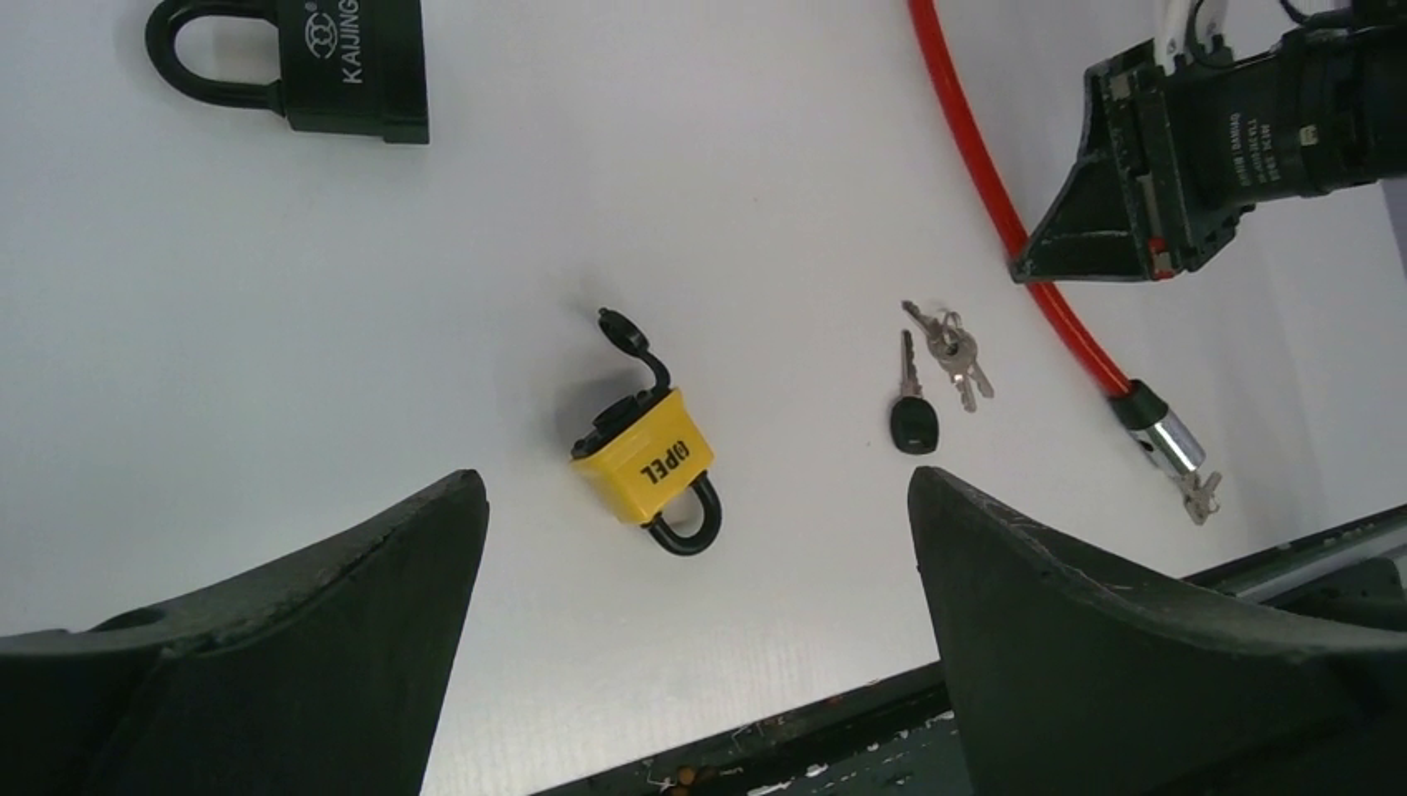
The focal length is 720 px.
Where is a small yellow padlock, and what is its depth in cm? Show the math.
Position in the image: (642, 456)
Endpoints: (581, 471), (686, 411)
Apparent size = √((686 − 581)² + (471 − 411)²) = 121 px
Actual size ≈ 4.6 cm
Distance = focal length × actual size / apparent size = 720 × 4.6 / 121 = 27.4 cm
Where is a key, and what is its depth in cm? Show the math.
Position in the image: (911, 413)
Endpoints: (914, 340), (914, 453)
Apparent size = 453 − 340 = 113 px
Actual size ≈ 5.8 cm
Distance = focal length × actual size / apparent size = 720 × 5.8 / 113 = 37.0 cm
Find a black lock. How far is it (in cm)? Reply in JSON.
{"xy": [349, 87], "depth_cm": 24.9}
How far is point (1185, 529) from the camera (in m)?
0.43
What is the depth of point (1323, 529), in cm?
48.7
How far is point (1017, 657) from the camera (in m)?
0.10
